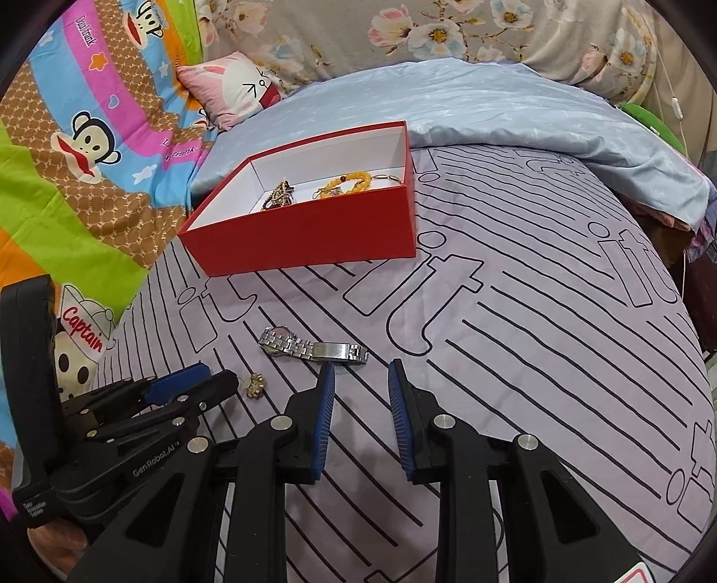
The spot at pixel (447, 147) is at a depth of 0.348 metres.
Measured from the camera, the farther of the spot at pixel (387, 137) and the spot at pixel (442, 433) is the spot at pixel (387, 137).
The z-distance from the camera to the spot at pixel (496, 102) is 0.395 metres.
